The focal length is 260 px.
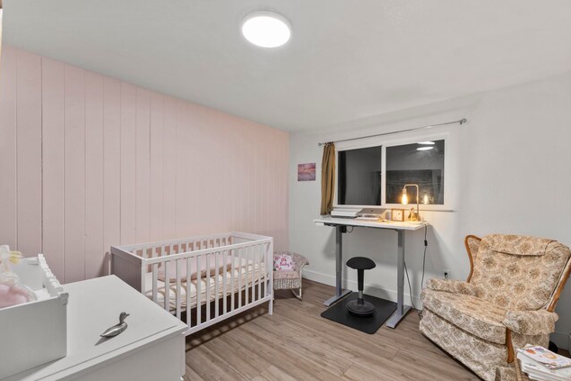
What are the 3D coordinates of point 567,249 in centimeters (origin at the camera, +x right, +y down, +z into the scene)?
(208, 43, 187)

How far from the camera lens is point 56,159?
1.99 meters

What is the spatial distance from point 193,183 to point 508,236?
3.12 m

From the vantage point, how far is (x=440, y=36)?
1.62 meters

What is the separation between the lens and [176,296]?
204 centimetres

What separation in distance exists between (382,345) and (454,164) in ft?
6.41

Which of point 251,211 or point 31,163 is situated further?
point 251,211

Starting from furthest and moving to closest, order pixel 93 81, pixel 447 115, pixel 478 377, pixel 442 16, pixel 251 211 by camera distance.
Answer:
pixel 251 211, pixel 447 115, pixel 93 81, pixel 478 377, pixel 442 16

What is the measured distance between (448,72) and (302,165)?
7.36 feet

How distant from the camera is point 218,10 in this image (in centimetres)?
140

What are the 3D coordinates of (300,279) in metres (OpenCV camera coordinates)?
(0.18, 1.09, 3.11)

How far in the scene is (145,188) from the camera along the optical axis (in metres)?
2.49

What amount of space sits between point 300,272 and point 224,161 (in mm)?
1667

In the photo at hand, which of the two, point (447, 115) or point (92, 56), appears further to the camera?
point (447, 115)

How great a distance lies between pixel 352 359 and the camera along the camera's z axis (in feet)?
6.62

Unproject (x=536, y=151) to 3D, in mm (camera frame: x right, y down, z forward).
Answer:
(2242, -345, 2278)

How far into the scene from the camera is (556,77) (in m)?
2.18

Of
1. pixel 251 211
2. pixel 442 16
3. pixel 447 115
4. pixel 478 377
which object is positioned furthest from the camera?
pixel 251 211

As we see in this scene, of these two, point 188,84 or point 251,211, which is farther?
point 251,211

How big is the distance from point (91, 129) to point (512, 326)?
345cm

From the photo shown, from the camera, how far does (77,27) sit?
1588mm

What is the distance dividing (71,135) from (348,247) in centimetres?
321

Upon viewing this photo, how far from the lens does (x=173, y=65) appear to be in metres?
2.01
